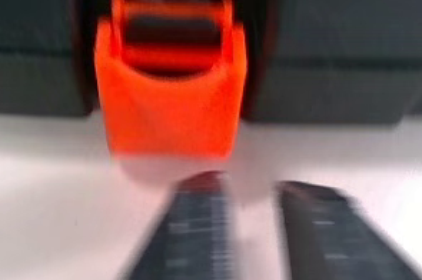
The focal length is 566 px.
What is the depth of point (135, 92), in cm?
10.2
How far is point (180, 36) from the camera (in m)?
0.10
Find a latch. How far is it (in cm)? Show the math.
Pixel: (172, 87)
Endpoints: (94, 73), (245, 80)
Apparent size = √((245 - 94)² + (80 - 73)²) = 151 px
True size ≈ 2.7 cm
Depth = focal length · true size / apparent size = 566 · 2.7 / 151 = 10.1 cm
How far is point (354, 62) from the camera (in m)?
0.11
